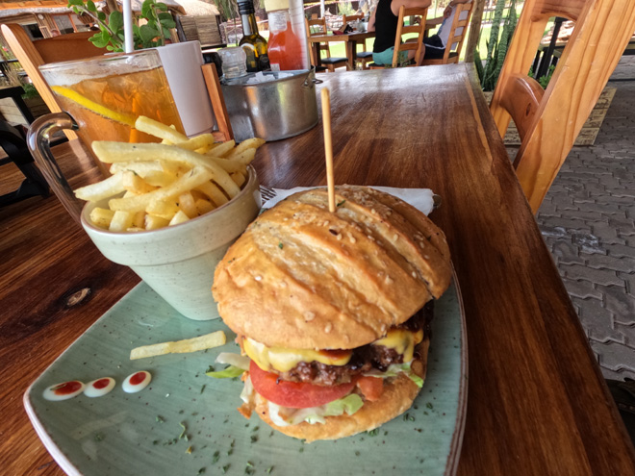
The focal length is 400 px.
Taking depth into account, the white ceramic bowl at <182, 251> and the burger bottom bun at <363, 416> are 0.130 m apart.
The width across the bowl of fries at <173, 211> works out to 0.102 m.
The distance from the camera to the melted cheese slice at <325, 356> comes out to 0.218 m.
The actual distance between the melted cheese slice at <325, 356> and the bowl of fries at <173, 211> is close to 0.117 m.
